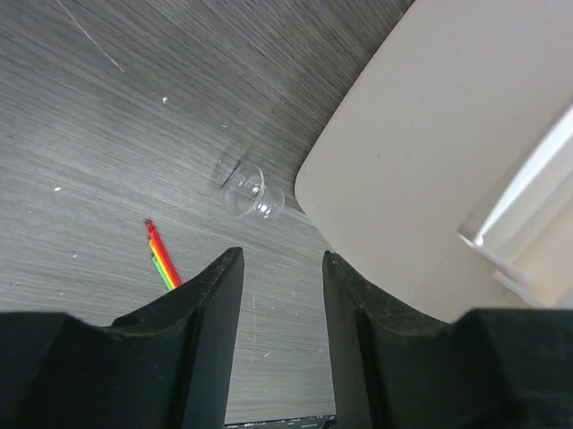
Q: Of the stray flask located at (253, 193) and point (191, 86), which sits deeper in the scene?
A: stray flask located at (253, 193)
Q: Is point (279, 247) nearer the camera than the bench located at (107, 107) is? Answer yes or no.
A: no
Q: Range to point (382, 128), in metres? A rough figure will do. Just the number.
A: 0.19
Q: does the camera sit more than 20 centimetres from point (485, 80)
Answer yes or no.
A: no
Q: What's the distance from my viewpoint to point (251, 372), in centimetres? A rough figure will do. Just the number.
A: 37
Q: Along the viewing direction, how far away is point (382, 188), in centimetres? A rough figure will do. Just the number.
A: 18
